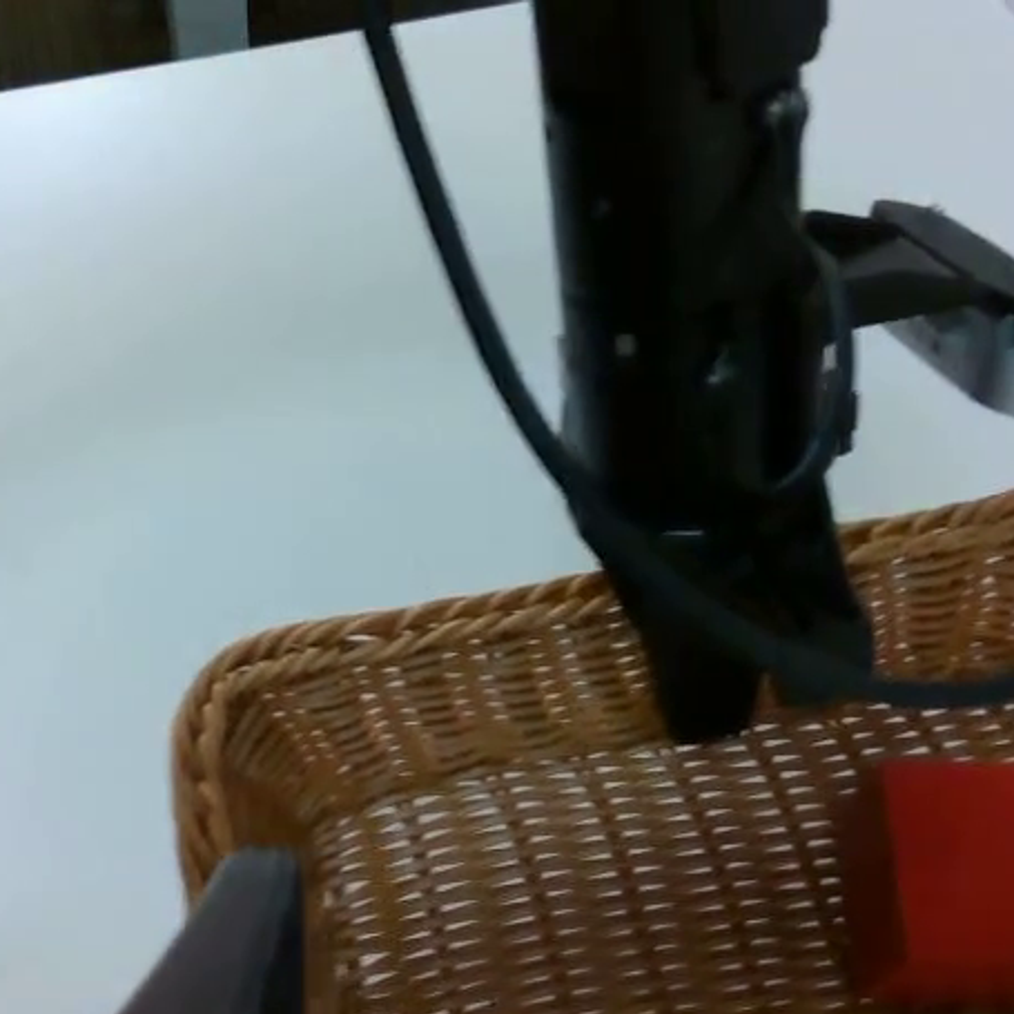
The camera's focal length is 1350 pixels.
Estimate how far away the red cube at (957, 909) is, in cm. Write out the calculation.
True span ≈ 7.4 cm
Opposite edges: (957, 763), (957, 1001)
Span in pixels = 1001 - 763 = 238 px
Depth = focal length * true span / span in pixels = 1350 * 7.4 / 238 = 42.0 cm
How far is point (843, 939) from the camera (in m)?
0.443
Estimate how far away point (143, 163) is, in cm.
63.8
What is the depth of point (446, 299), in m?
0.602
